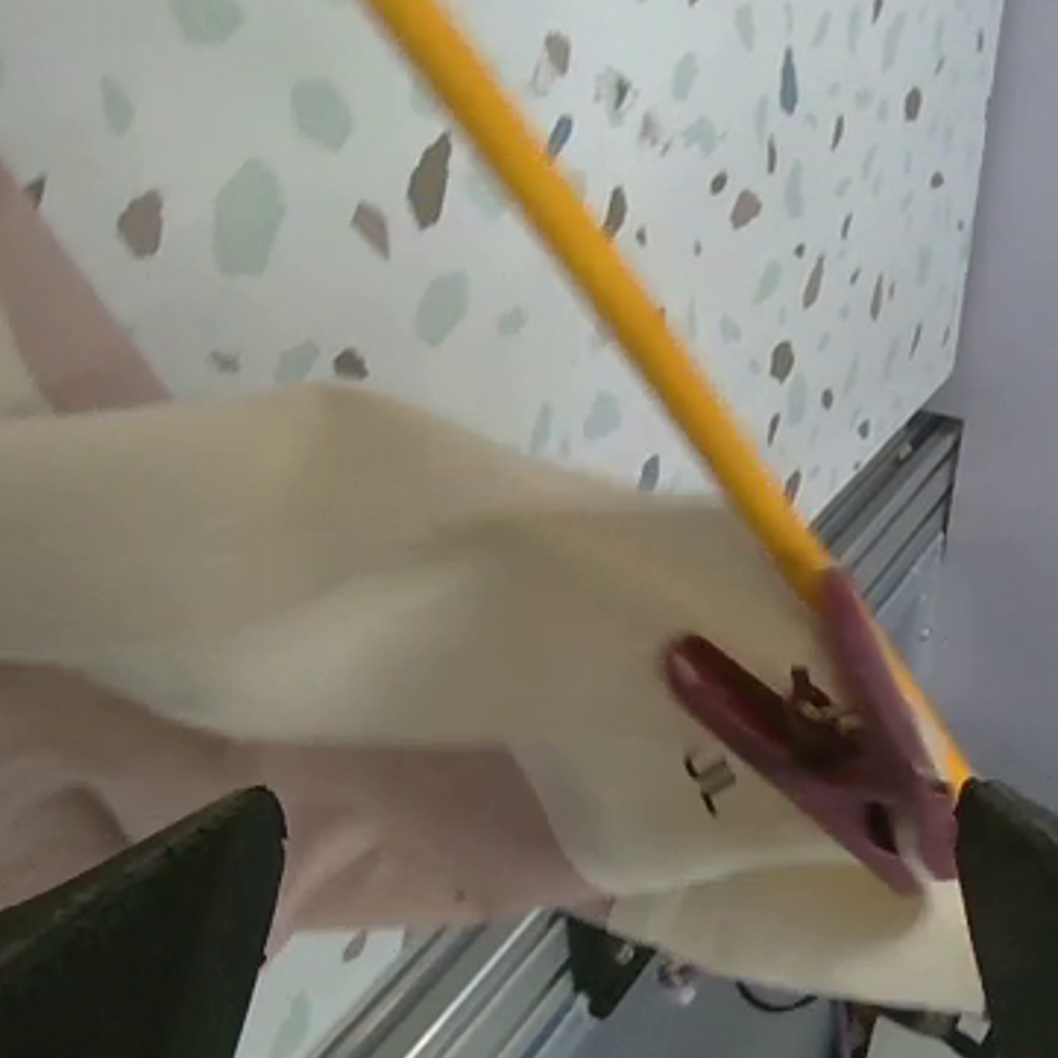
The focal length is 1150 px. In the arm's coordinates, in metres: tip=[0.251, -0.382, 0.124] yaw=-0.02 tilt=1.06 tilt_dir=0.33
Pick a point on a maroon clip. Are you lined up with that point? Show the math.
Maroon clip: at (851, 763)
Spot straight below the gripper: (373, 697)
Offset right in the picture ≈ 0.025 m
Offset up in the picture ≈ -0.001 m
Picture right, in the arm's axes = (cos(yaw), sin(yaw)) = (cos(-0.02), sin(-0.02)) = (1.000, -0.020)
Picture up, in the arm's axes = (-sin(yaw), cos(yaw)) = (0.020, 1.000)
Move = offset right · picture right + offset up · picture up = 0.025 · (1.000, -0.020) + (-0.001) · (0.020, 1.000) = (0.025, -0.002) m
Goal = tip + move = (0.251, -0.382) + (0.025, -0.002) = (0.276, -0.384) m
Length of the move = √(0.025² + (-0.002)²) = 0.025 m
Lined up (within 0.02 m)? 0.025 ≥ 0.02, so no
